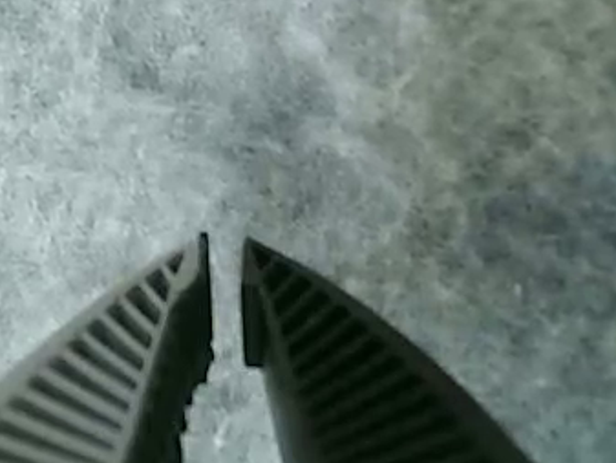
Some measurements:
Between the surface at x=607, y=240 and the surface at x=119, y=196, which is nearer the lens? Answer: surface at x=607, y=240
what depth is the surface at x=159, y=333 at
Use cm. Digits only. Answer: 10.4
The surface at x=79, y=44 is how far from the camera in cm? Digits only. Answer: 16.3
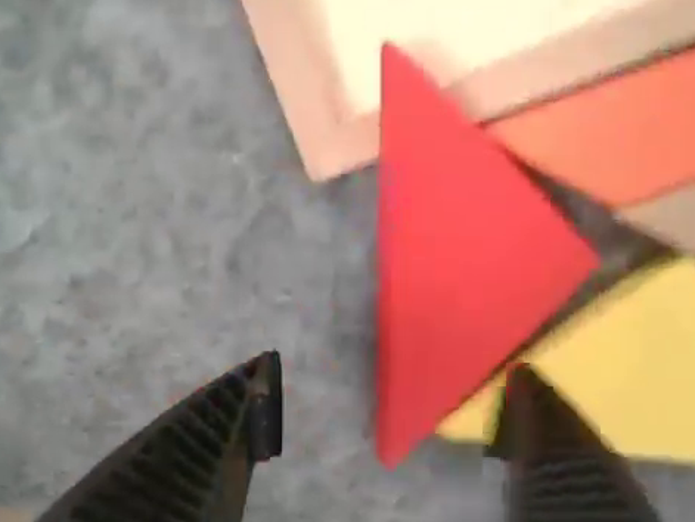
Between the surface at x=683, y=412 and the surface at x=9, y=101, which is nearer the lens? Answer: surface at x=9, y=101
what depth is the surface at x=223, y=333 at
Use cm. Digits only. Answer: 14.9
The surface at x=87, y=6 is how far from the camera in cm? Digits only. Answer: 12.5
